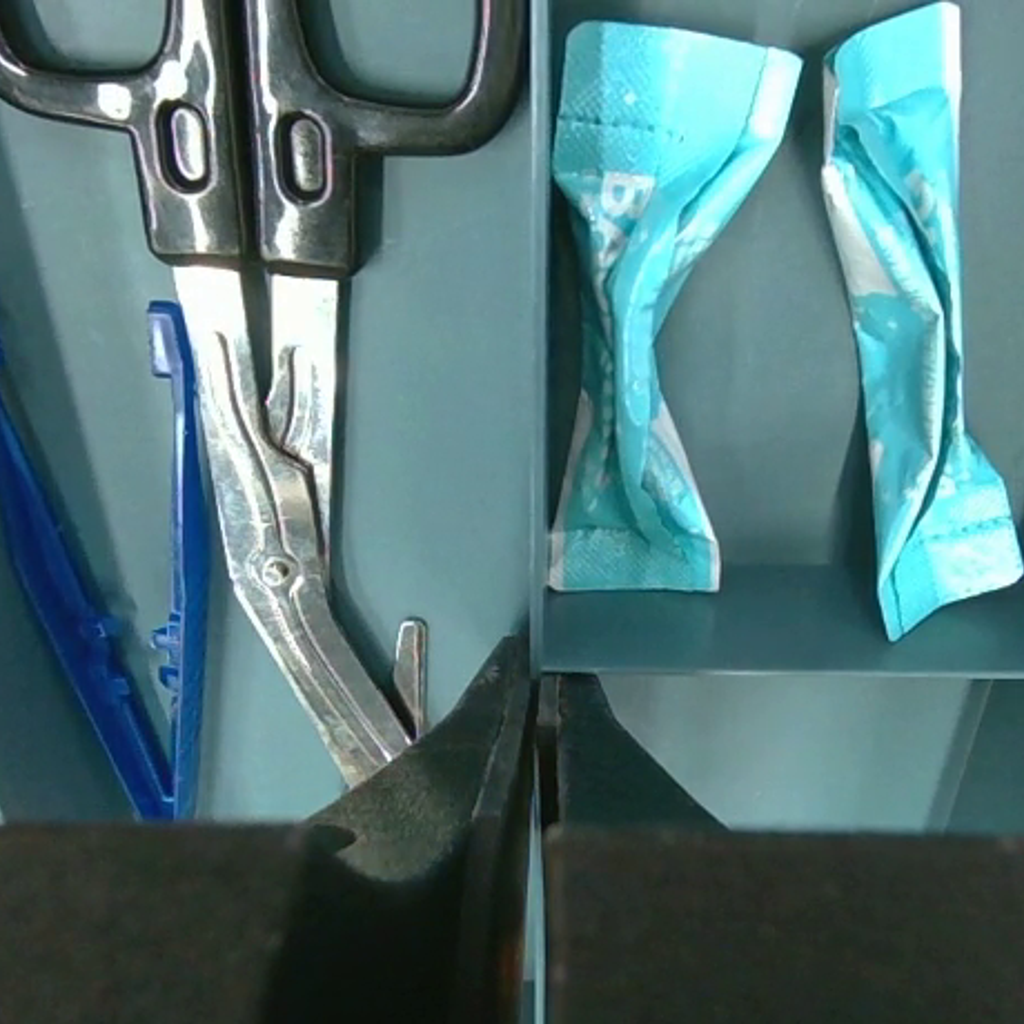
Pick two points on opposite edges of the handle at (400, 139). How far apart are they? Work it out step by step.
Physical span ≈ 2.6 cm
Edges: (257, 139), (488, 139)
Span in the image = 488 - 257 = 231 px
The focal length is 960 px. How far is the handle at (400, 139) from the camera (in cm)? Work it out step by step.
Distance = focal length * physical span / span in the image = 960 * 2.6 / 231 = 10.8 cm
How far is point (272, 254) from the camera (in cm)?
11.4
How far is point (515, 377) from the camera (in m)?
0.128
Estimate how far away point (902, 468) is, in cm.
12.8
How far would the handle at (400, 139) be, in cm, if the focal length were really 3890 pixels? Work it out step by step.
Distance = focal length * physical span / span in the image = 3890 * 2.6 / 231 = 43.8 cm
